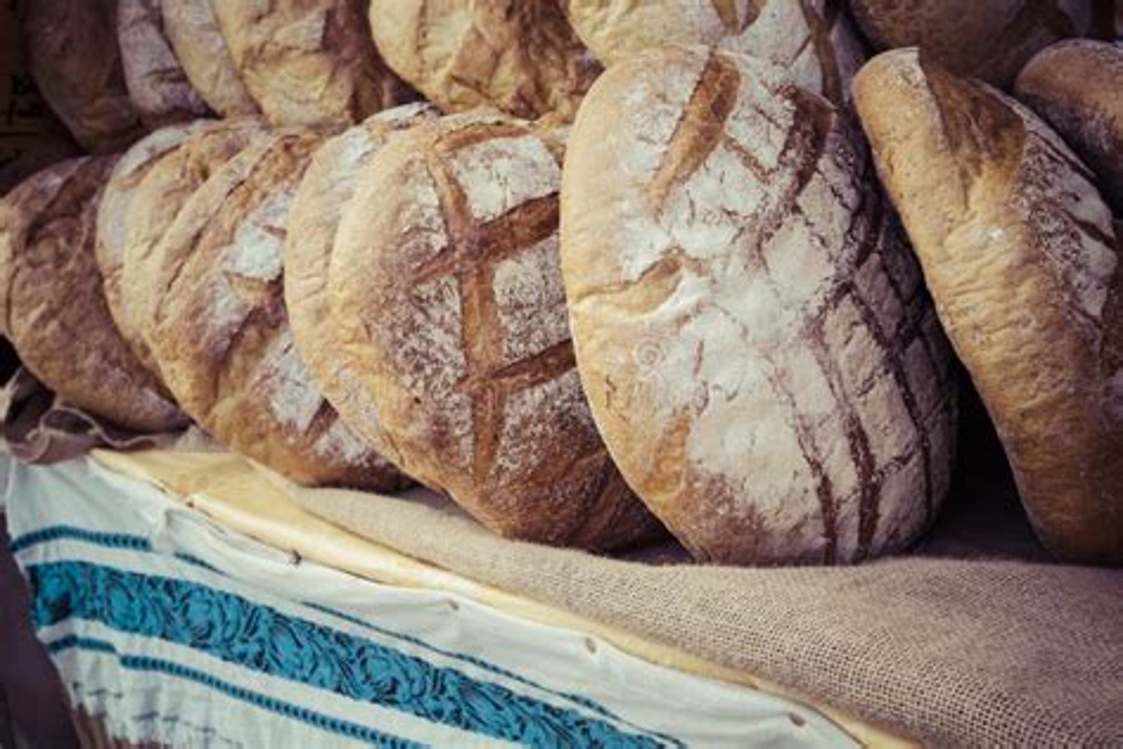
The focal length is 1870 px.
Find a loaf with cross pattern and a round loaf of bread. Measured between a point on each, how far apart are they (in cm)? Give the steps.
Loaf with cross pattern: pixel (477, 333), depth ~ 124.7 cm
Round loaf of bread: pixel (752, 314), depth ~ 113.3 cm
Gap across the image ~ 17.2 cm
Depth gap = 124.7 - 113.3 = 11.4 cm
Distance = sqrt(gap across the image**2 + depth gap**2) = sqrt(17.2**2 + 11.4**2) = 20.6 cm
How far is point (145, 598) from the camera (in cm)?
162.3
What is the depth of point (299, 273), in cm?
133.8
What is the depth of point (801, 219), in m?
1.161
